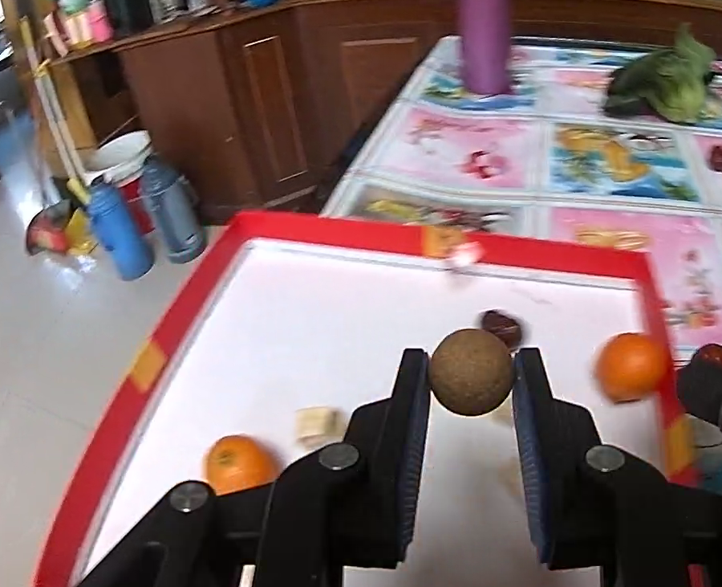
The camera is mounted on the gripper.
Operator: In this image, which is closer: the spot at pixel (361, 259) or the spot at pixel (319, 352)?
Robot: the spot at pixel (319, 352)
Operator: In this image, which is closer: the spot at pixel (702, 361) or the spot at pixel (190, 247)?
Robot: the spot at pixel (702, 361)
Operator: In this image, which is closer: the spot at pixel (62, 177) or the spot at pixel (290, 490)?
Robot: the spot at pixel (290, 490)
Operator: Could you estimate how far the spot at pixel (70, 206) is from the camera in millimetres? Roughly is fine.
Robot: 1916 millimeters
Operator: How far is the spot at pixel (702, 361) to the spot at pixel (62, 177) in millimetres? Roughly is fine.
Robot: 2314 millimeters
Operator: Quick check: how far is the spot at pixel (319, 352) from the spot at pixel (70, 206) in millimetres? Roughly is fine.
Robot: 2137 millimeters
Operator: Length of the straight line joining the spot at pixel (290, 490) and the spot at pixel (361, 259) in millimetres? Roughly is fine.
Robot: 241 millimeters
